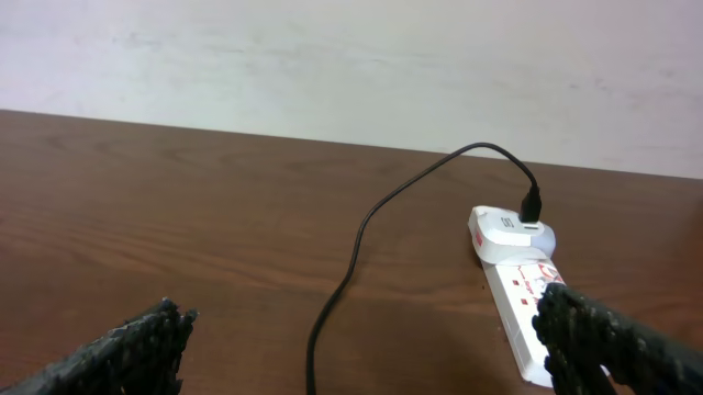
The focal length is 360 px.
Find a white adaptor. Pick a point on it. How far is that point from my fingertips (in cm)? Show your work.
Where the fingertips would meet: pixel (347, 326), depth ≈ 9.5 cm
White adaptor: pixel (513, 245), depth ≈ 32.1 cm
Forward = object depth - fingertip depth = 32.1 - 9.5 = 22.6 cm
Right of the fingertips ≈ 15.0 cm
Down from the fingertips ≈ 1.0 cm
Total distance = √(forward² + right² + down²) = √(22.6² + 15.0² + 1.0²) = 27.1 cm
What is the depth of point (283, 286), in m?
0.328
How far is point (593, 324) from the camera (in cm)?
7.3
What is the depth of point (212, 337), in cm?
27.7
